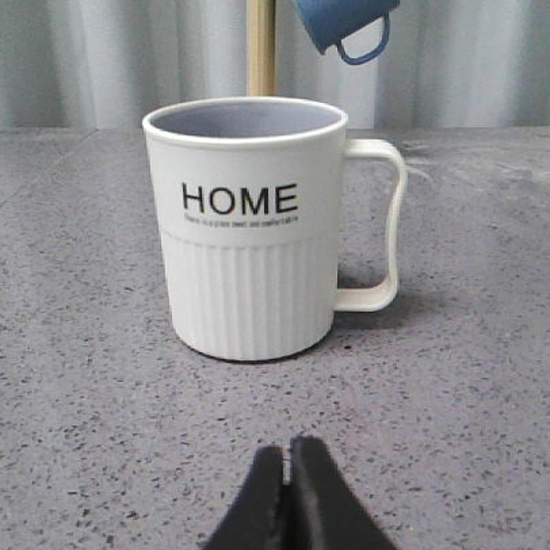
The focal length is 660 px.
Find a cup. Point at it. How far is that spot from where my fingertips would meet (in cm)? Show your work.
Where the fingertips would meet: at (292, 491), depth: about 11.7 cm
Cup: at (245, 168), depth: about 22.7 cm
Forward = object depth - fingertip depth = 22.7 - 11.7 = 11.0 cm
Right of the fingertips: about -1.5 cm
Down from the fingertips: about -8.1 cm
Total distance = sqrt(forward^2 + right^2 + down^2) = sqrt(11.0^2 + (-1.5)^2 + (-8.1)^2) = 13.7 cm
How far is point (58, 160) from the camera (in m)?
0.566
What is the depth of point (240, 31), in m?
0.606
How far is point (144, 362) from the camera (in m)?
0.280
